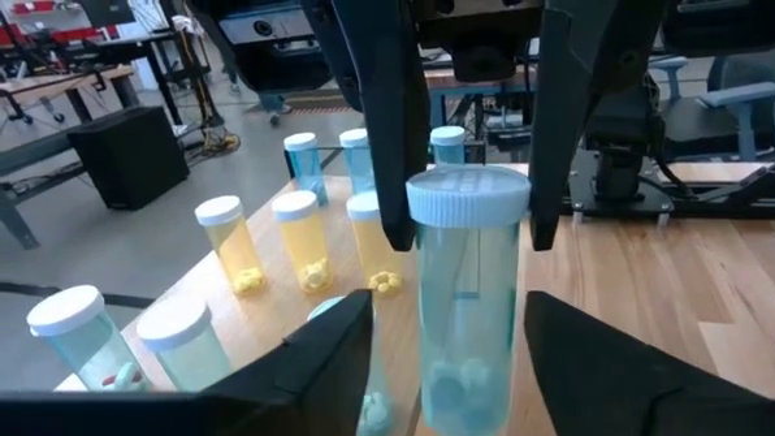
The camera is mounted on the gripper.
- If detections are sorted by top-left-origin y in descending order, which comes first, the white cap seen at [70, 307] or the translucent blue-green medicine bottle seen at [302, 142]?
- the white cap
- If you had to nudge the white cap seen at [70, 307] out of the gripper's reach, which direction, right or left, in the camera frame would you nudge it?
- left
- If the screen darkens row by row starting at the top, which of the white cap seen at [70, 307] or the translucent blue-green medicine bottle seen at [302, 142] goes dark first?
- the translucent blue-green medicine bottle
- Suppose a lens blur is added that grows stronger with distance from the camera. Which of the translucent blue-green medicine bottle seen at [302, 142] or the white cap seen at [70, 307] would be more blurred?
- the translucent blue-green medicine bottle
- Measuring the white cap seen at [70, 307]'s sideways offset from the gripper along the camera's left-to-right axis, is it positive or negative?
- negative
